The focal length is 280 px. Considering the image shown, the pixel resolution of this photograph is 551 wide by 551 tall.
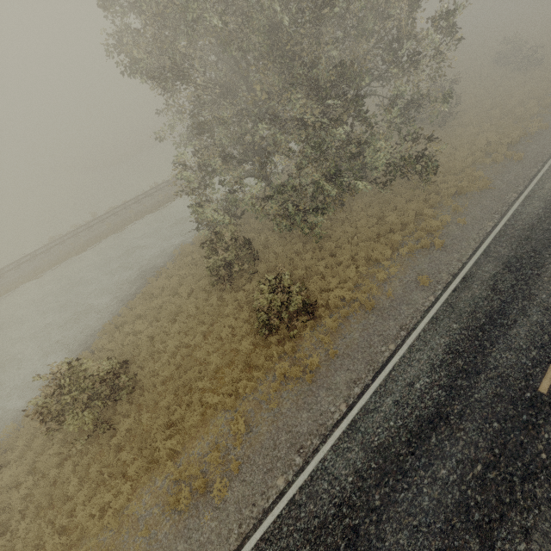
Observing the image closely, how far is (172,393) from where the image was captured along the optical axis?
11.7 meters

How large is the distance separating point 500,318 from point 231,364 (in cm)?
1047

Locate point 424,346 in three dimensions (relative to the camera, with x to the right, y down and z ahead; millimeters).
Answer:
(5361, 2564, 9945)

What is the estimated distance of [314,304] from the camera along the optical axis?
39.8 feet

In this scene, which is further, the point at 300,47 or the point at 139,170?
the point at 139,170

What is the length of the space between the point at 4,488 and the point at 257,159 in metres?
16.6

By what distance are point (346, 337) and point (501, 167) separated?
15505mm

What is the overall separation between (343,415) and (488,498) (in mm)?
3897

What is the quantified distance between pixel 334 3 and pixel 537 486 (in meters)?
14.9

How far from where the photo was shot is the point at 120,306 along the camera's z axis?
1792cm

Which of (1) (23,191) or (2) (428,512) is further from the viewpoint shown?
(1) (23,191)

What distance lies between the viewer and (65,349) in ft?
53.8

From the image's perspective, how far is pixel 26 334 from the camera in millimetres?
19000

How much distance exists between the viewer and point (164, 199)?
98.2ft

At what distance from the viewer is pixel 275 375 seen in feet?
36.0

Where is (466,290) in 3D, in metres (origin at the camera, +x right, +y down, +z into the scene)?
(7.72, 0.61, 11.16)

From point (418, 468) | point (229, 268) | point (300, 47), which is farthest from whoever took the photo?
point (229, 268)

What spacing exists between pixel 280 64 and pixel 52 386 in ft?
50.2

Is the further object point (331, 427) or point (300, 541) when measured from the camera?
point (331, 427)

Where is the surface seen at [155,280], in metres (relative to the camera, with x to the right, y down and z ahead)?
(-8.31, 0.33, 19.06)

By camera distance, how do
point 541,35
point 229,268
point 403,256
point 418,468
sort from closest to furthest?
1. point 418,468
2. point 403,256
3. point 229,268
4. point 541,35

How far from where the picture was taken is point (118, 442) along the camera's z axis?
34.6 feet

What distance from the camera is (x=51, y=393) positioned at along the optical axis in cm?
1040
